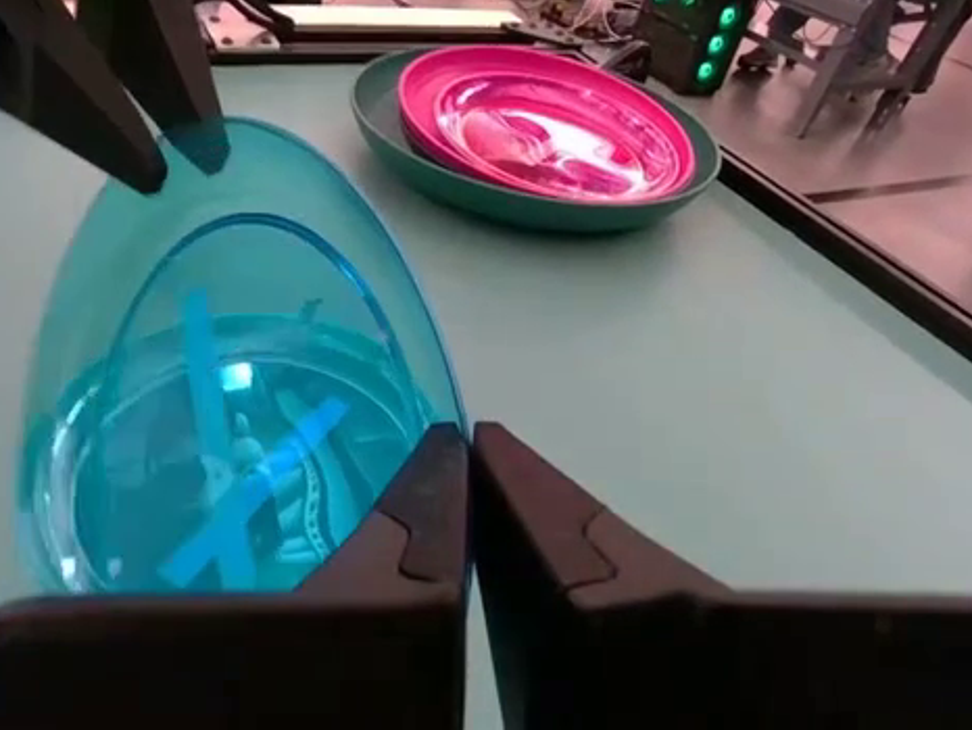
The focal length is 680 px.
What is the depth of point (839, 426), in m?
0.320
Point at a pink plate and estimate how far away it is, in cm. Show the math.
Location: (553, 128)
Endpoints: (399, 93), (693, 155)
Apparent size = sqrt((693 - 399)^2 + (155 - 93)^2) = 300 px
Physical size: about 19.7 cm
Depth = focal length * physical size / apparent size = 680 * 19.7 / 300 = 44.7 cm
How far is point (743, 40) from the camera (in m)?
3.575
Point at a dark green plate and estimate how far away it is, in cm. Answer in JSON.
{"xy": [535, 211], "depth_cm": 38.5}
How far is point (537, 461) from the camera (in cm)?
8.9
